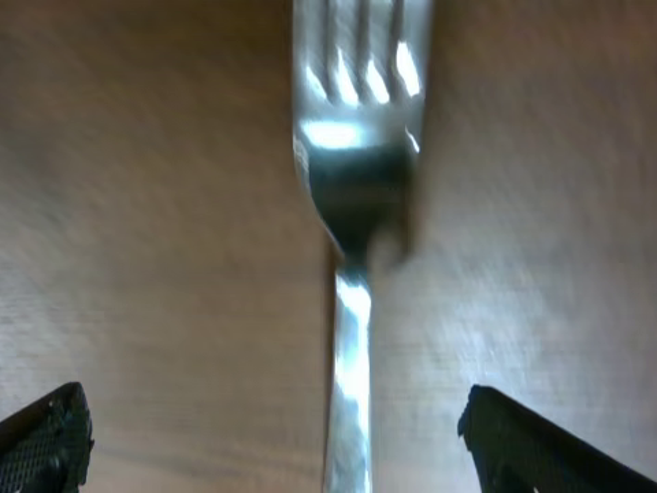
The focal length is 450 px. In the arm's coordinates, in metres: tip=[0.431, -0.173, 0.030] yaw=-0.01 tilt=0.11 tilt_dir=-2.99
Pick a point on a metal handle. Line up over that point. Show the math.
Metal handle: pixel (348, 460)
Where the gripper would land: (289, 310)
Gap right in the picture ≈ 0.022 m
Gap up in the picture ≈ -0.060 m
Picture right, in the arm's axes = (cos(yaw), sin(yaw)) = (cos(-0.01), sin(-0.01)) = (1.000, -0.010)
Picture up, in the arm's axes = (-sin(yaw), cos(yaw)) = (0.010, 1.000)
Move = gap right × picture right + gap up × picture up = 0.022 × (1.000, -0.010) + (-0.060) × (0.010, 1.000) = (0.021, -0.060) m
Target = tip + move = (0.431, -0.173) + (0.021, -0.060) = (0.452, -0.233) m
Length of the move = √(0.021² + (-0.060)²) = 0.064 m
Lined up to begin with (within 0.02 m)? 0.064 ≥ 0.02, so no
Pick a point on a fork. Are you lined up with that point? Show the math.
Fork: pixel (359, 36)
Where the gripper would land: (289, 310)
Gap right in the picture ≈ 0.013 m
Gap up in the picture ≈ 0.072 m
Picture right, in the arm's axes = (cos(yaw), sin(yaw)) = (cos(-0.01), sin(-0.01)) = (1.000, -0.010)
Picture up, in the arm's axes = (-sin(yaw), cos(yaw)) = (0.010, 1.000)
Move = gap right × picture right + gap up × picture up = 0.013 × (1.000, -0.010) + 0.072 × (0.010, 1.000) = (0.014, 0.072) m
Target = tip + move = (0.431, -0.173) + (0.014, 0.072) = (0.445, -0.101) m
Length of the move = √(0.014² + 0.072²) = 0.073 m
Lined up (within 0.02 m)? 0.073 ≥ 0.02, so no
